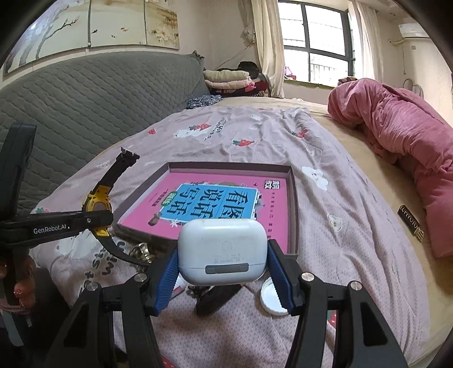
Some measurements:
Query: Toward the pink book: does the white earbud case near (223, 255) go closer to the camera or farther from the camera?
Result: Farther
Query: To drag the white lid across to the pink book, does it go up or down in the image?
Result: Up
Query: Quick check: is the white earbud case near (223, 255) more than 3.4 cm wide? (yes/no)
Result: Yes
Query: In which direction, left or right, would the small brass bell need to slide to be horizontally centred in this wrist-camera image?
Result: Right
Query: Horizontally, relative to the white lid, is the small brass bell left or right in the picture?
Result: Left
Query: Looking through the camera, how would the white earbud case near (223, 255) have to move, left/right, up/down and forward/back, to end up at the white lid near (272, 297)? [centimeters]
Result: Right: 5.6 cm / down: 8.2 cm / forward: 7.5 cm
Query: With the small brass bell as the destination, does the pink book travel closer to the camera or farther from the camera?
Result: Closer
Query: To get to the small brass bell in this view, which way must the pink book slide, left or right?
Result: Left
